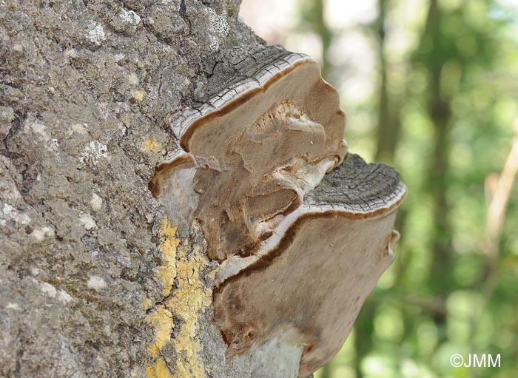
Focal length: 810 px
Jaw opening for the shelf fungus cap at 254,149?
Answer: approx. 12.0 centimetres
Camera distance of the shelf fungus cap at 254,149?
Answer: approx. 48.4 centimetres
